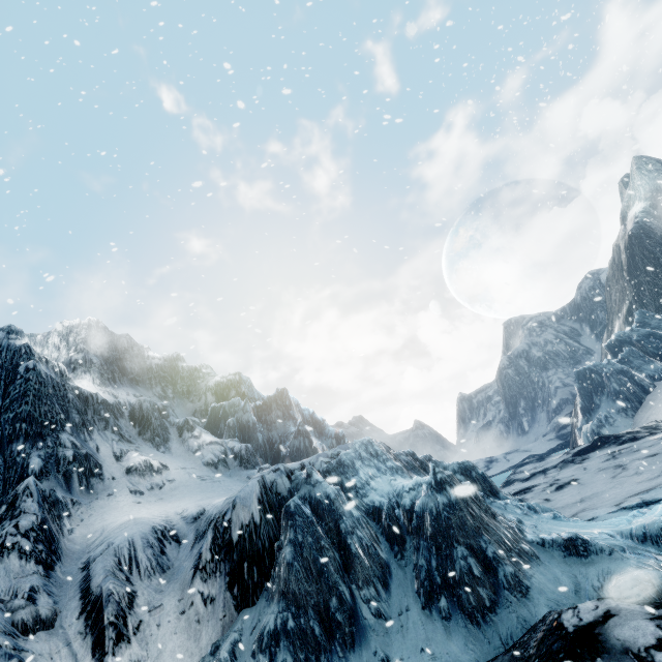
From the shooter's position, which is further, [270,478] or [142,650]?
[270,478]

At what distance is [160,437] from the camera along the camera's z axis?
23062 millimetres

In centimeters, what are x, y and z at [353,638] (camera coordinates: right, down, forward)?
(45, 624, 671)

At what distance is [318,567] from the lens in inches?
307

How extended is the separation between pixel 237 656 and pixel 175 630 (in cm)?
173

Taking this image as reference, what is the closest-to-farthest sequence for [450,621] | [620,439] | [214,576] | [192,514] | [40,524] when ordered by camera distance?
[450,621] → [214,576] → [40,524] → [192,514] → [620,439]

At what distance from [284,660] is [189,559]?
433 cm

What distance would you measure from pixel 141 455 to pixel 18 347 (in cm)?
962

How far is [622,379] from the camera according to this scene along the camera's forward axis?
34.2m

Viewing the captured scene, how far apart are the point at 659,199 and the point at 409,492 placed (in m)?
63.3

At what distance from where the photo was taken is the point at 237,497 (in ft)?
31.4

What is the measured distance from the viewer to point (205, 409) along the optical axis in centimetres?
3047

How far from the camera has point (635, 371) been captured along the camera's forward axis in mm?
35344

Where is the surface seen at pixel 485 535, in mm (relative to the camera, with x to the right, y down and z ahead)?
(3509, 4636, 7512)

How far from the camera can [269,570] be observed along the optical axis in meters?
8.28

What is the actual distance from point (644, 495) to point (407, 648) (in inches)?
395

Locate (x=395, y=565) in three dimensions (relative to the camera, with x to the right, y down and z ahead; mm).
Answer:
(1560, 5654, 7988)

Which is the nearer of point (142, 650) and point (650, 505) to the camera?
point (142, 650)

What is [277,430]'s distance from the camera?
1089 inches

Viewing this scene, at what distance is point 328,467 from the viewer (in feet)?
36.5

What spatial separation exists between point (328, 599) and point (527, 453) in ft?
190

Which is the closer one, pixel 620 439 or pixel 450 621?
pixel 450 621

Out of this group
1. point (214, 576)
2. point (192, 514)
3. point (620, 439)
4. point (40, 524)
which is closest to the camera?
point (214, 576)
